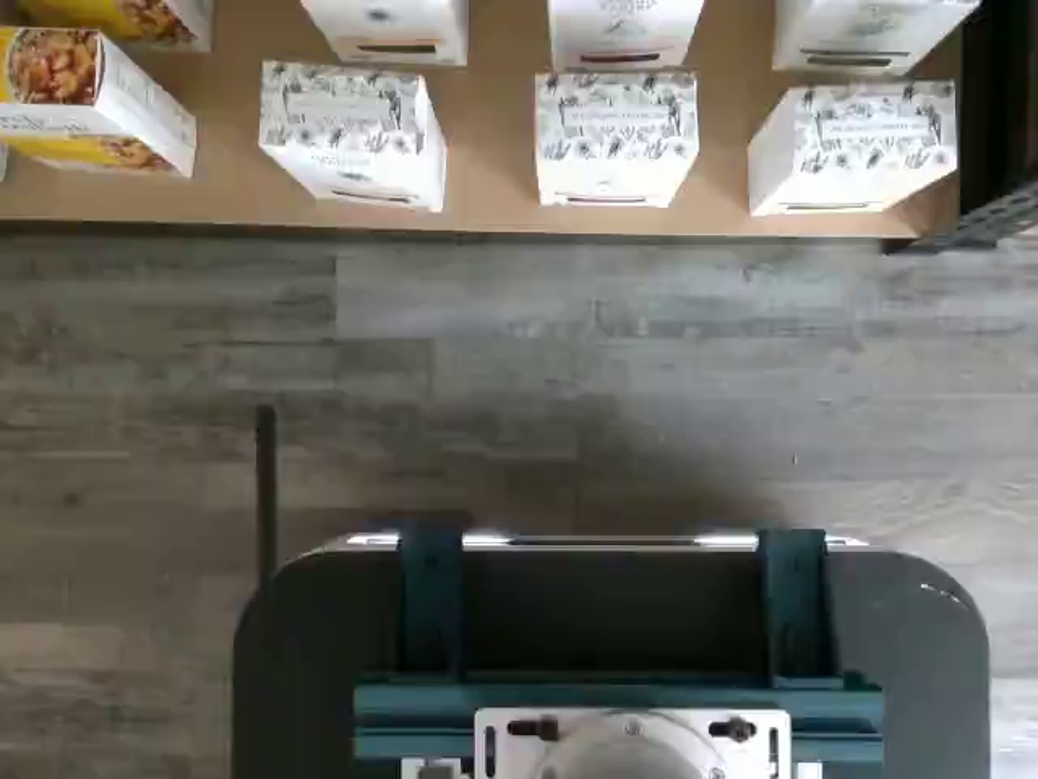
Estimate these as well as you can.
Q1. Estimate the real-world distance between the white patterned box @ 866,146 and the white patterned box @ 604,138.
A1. The distance is about 19.5 centimetres.

